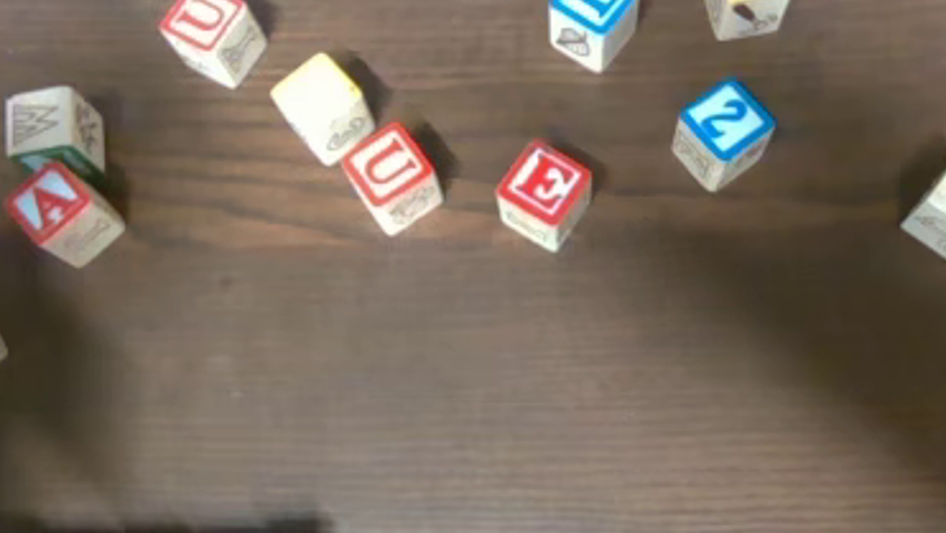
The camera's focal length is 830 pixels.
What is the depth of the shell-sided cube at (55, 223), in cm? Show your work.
Physical span ≈ 3.2 cm
Edge pixels: (36, 243), (91, 189)
Span in pixels = sqrt((91 - 36)^2 + (243 - 189)^2) = 77 px
Distance = focal length * physical span / span in pixels = 830 * 3.2 / 77 = 34.5 cm
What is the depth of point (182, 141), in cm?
39.0
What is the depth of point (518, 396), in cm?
35.3
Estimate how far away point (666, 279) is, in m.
0.36
